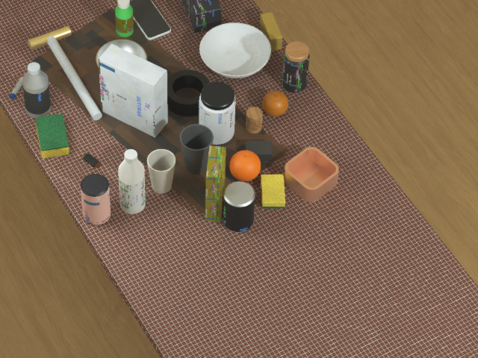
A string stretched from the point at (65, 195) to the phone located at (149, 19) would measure 0.59 metres.
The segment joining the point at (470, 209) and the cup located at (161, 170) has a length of 1.26 metres.
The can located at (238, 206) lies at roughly 3.86 metres from the camera.
